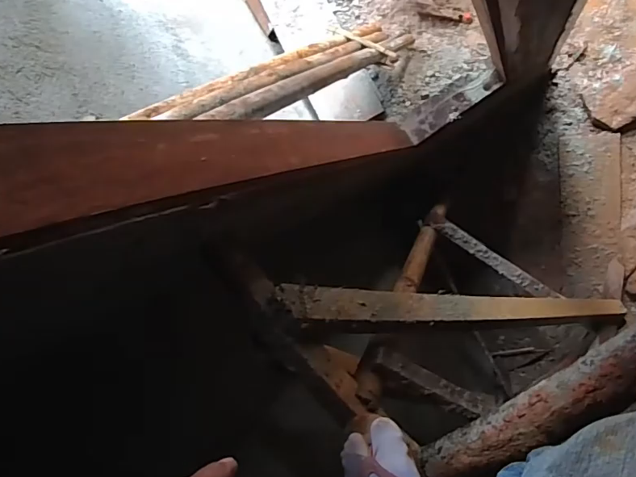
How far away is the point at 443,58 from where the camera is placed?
73.79 inches

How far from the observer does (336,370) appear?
0.69m

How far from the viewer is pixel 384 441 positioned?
54.8 cm

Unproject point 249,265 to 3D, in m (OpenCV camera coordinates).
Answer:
(-0.099, 0.039, 0.704)

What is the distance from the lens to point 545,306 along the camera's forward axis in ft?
3.47

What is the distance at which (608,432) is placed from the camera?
0.20m

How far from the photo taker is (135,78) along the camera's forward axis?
3.807ft

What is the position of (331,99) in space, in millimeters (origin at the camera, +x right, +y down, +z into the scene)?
(41, -588, 2077)

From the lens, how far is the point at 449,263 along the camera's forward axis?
1528 mm

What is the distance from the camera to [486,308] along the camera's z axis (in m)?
0.92

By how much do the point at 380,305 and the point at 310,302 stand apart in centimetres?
12.8

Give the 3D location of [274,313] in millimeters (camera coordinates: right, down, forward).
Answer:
(-61, 98, 659)

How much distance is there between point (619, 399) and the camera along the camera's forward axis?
1.458ft
